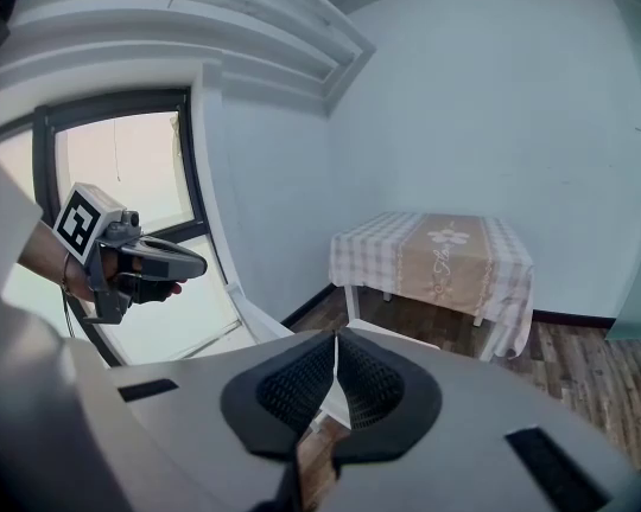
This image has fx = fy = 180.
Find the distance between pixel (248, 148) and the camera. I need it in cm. 90.5
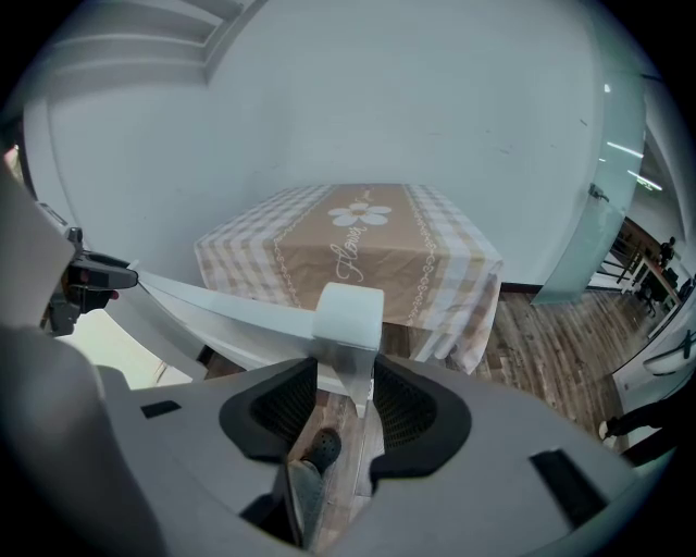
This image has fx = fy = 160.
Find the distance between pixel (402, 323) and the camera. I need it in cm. 41.5
